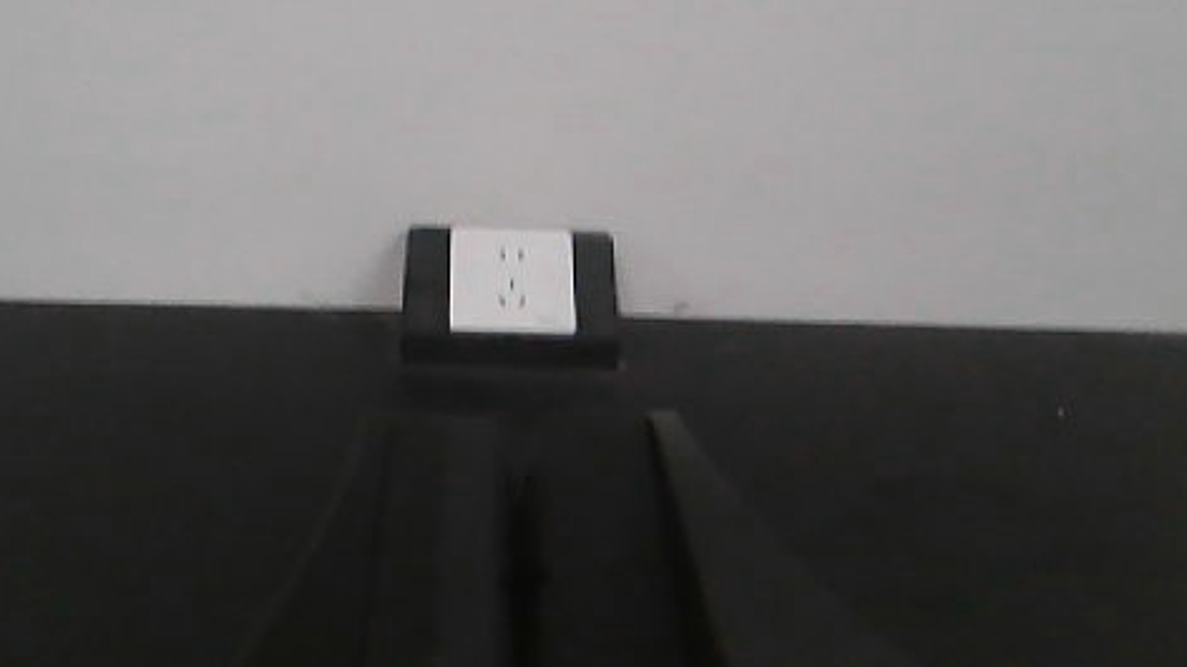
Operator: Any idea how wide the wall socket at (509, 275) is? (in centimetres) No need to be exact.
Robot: 8 cm
